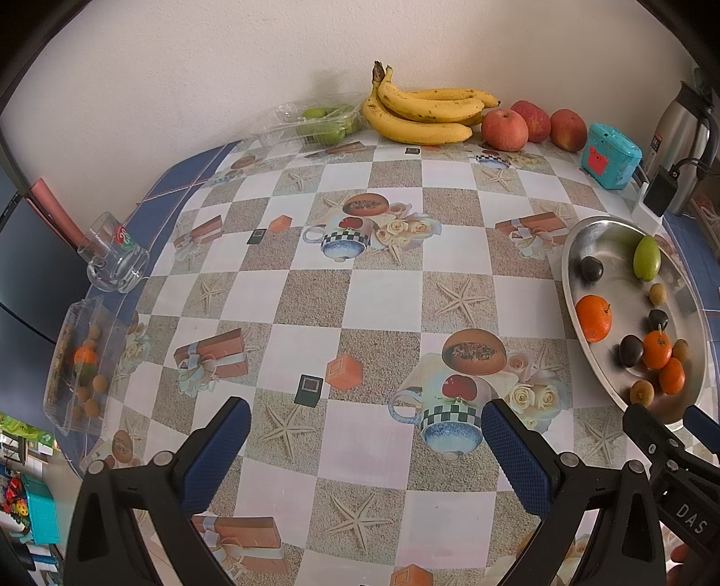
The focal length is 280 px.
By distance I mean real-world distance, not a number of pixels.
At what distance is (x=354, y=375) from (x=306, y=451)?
0.233 ft

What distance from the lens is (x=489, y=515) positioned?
5.24 inches

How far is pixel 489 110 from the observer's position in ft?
1.224

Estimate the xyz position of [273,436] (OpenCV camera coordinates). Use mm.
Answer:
(-69, 112, 193)

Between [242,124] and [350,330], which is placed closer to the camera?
[350,330]

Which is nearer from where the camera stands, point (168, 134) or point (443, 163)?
point (443, 163)

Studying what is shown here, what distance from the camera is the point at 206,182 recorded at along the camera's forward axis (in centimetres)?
43.6

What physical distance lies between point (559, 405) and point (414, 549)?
0.154 m

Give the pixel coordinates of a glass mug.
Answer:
(116, 261)

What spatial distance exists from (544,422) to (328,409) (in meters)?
0.169

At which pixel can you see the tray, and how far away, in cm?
[580, 238], 21.3 cm

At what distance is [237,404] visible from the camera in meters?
0.092

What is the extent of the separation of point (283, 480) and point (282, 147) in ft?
1.637

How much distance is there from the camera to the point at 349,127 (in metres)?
0.393

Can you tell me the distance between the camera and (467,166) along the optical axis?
32.5 cm

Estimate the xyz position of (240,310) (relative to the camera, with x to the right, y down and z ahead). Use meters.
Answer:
(-0.121, 0.016, 0.265)

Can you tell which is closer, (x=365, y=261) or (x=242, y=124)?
(x=365, y=261)

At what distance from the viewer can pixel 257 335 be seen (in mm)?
245

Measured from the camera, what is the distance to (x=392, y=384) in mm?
200
